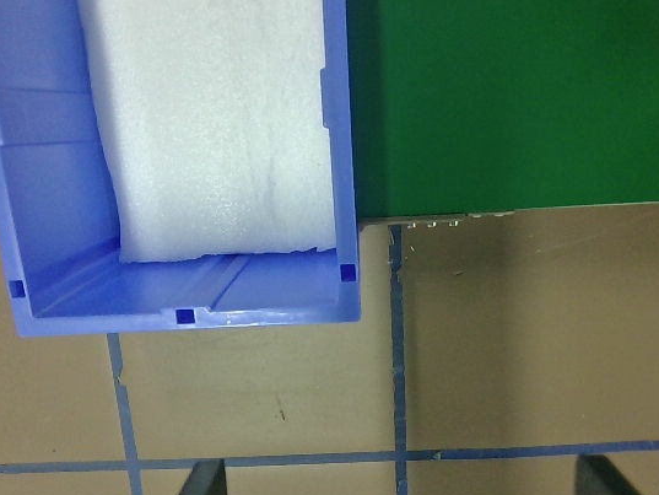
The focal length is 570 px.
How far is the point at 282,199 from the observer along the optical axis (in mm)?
418

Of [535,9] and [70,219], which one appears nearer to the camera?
[535,9]

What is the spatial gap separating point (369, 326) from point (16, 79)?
300 mm

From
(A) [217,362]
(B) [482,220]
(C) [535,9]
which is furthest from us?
(A) [217,362]

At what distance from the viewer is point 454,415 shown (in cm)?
48.7

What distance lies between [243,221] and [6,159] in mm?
156

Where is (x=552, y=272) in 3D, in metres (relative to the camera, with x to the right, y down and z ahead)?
(0.181, 0.020, 0.455)

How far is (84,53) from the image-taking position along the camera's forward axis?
1.331 ft

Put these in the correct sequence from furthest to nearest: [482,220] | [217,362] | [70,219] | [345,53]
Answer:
1. [217,362]
2. [482,220]
3. [70,219]
4. [345,53]

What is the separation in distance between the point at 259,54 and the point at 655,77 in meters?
0.26

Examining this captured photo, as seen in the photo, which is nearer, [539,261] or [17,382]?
[539,261]

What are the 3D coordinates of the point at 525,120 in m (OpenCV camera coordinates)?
(0.125, -0.080, 0.361)

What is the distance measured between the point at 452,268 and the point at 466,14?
193 mm

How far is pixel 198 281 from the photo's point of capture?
14.83 inches

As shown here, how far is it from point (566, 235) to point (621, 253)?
0.05 m

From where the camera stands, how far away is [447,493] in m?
0.50

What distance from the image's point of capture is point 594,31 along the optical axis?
1.144ft

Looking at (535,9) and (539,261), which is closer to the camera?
(535,9)

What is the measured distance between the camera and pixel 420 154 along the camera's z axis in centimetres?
36.8

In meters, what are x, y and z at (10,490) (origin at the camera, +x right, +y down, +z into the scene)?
(-0.293, 0.224, 0.526)

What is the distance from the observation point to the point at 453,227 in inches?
17.74

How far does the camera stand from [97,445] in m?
0.51
